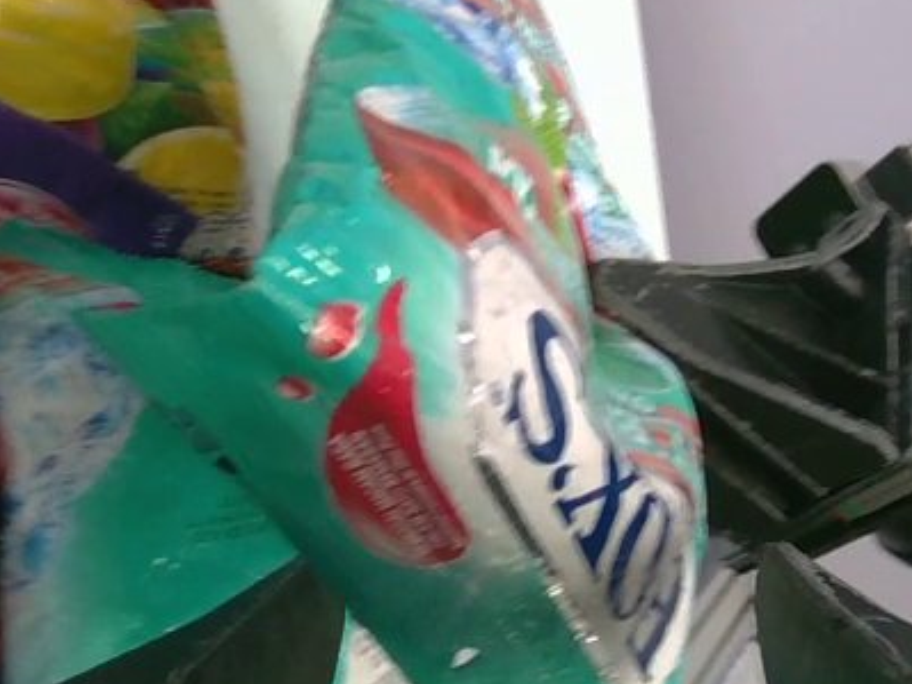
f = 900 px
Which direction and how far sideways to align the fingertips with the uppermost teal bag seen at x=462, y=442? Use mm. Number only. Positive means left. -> 9
